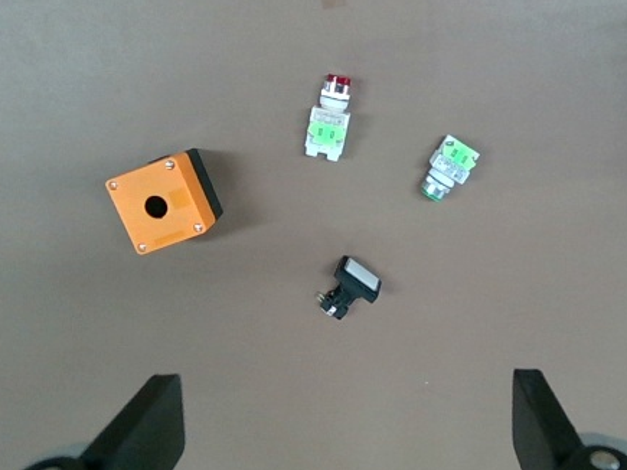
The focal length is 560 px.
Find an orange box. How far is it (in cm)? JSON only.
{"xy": [166, 202], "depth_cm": 51.9}
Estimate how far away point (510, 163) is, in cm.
58.2
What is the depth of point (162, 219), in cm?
52.1
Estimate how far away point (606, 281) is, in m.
0.61
